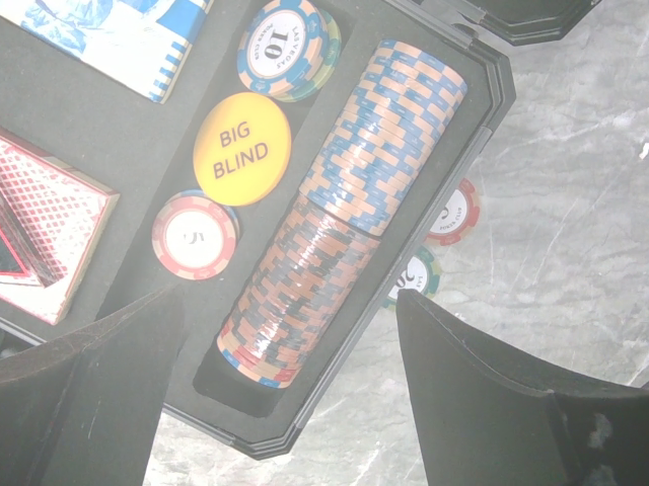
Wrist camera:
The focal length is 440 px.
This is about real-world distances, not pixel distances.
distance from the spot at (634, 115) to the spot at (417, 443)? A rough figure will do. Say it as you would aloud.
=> Two hundred fifteen millimetres
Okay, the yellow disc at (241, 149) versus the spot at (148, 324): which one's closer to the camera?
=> The spot at (148, 324)
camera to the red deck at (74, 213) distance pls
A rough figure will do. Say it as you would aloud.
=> One hundred seventy-six millimetres
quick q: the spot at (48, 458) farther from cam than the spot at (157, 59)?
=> No
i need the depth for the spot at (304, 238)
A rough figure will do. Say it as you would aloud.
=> One hundred seventy-three millimetres
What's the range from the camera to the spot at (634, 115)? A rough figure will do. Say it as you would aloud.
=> Two hundred twenty-eight millimetres
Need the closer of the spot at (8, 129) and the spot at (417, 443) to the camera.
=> The spot at (8, 129)
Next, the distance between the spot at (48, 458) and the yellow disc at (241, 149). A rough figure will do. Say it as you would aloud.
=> One hundred thirty-six millimetres
